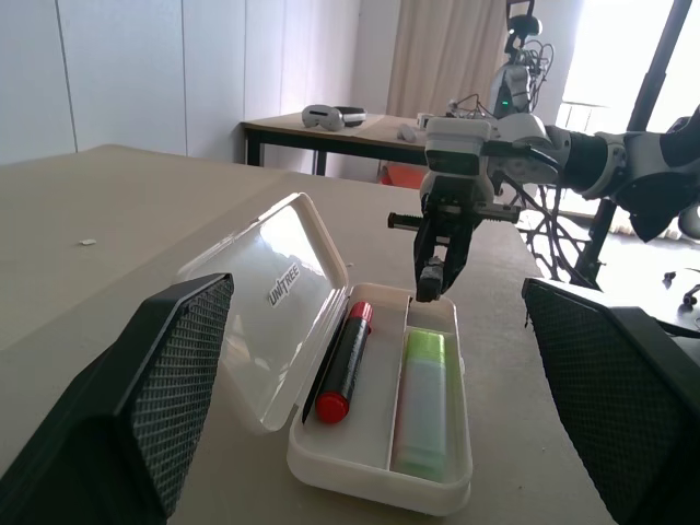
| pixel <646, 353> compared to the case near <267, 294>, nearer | pixel <646, 353> |
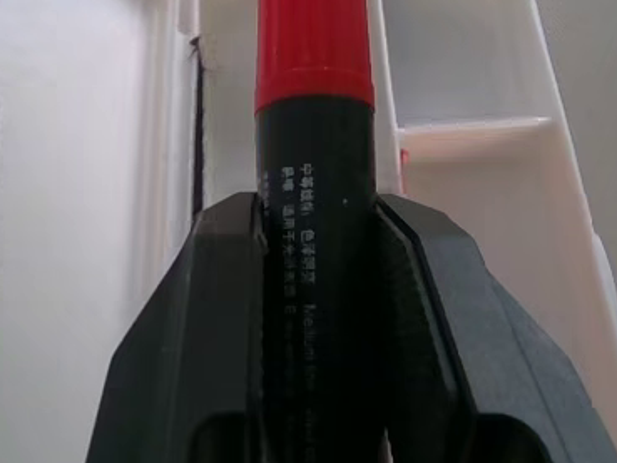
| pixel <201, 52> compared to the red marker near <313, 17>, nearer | the red marker near <313, 17> |
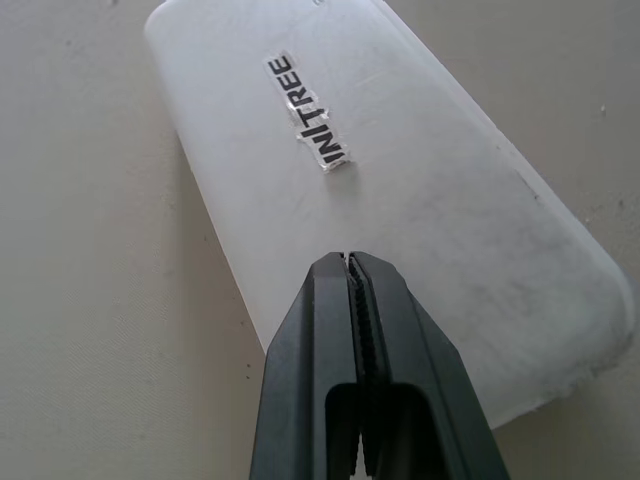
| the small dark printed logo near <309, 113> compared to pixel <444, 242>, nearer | pixel <444, 242> |
